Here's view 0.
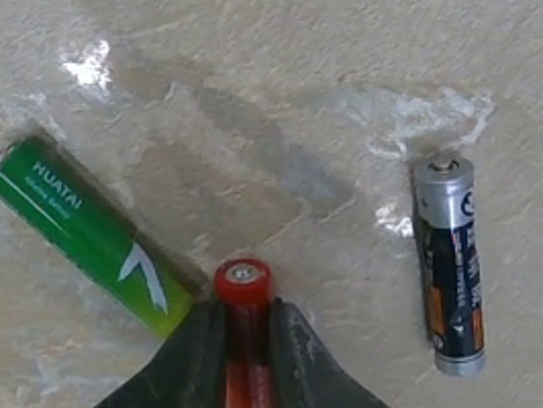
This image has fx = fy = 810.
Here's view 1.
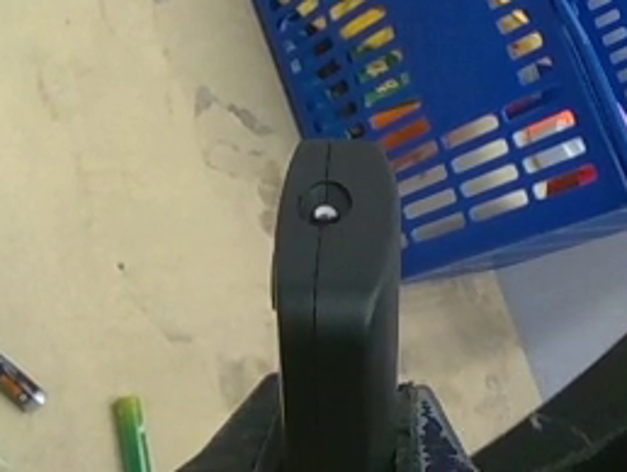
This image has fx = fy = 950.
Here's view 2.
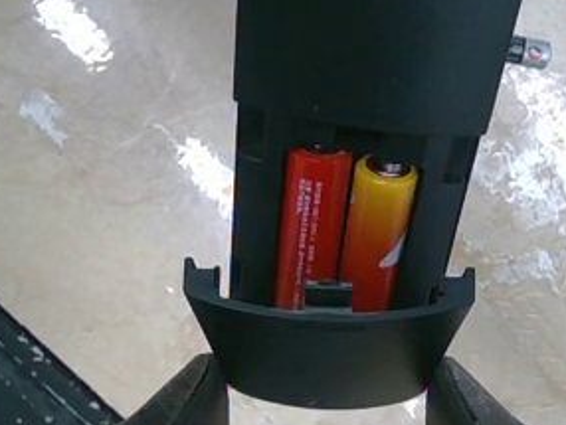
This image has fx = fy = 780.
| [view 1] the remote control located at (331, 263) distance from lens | 9.5 centimetres |
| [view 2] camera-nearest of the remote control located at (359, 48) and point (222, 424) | The remote control located at (359, 48) |
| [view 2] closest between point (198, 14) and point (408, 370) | Point (408, 370) |
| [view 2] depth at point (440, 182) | 11.8 centimetres |
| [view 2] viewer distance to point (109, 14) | 29.0 centimetres |
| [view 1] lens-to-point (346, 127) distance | 61.6 centimetres |
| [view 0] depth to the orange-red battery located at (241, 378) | 14.8 centimetres |
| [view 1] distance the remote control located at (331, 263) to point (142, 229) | 39.7 centimetres |
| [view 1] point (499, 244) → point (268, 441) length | 45.5 centimetres |
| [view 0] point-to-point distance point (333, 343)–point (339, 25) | 6.3 centimetres |
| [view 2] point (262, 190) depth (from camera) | 12.3 centimetres |
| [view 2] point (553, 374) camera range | 31.2 centimetres |
